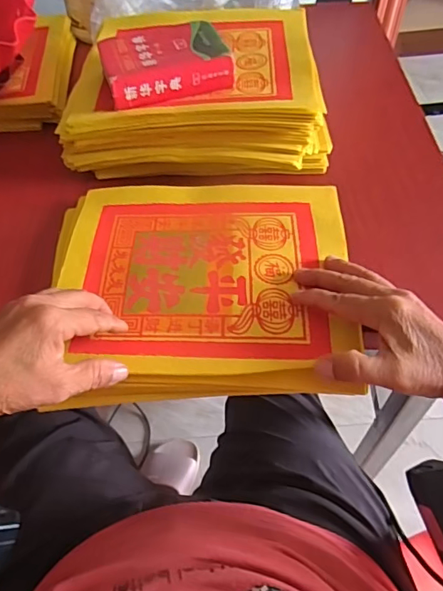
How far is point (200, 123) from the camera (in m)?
0.526
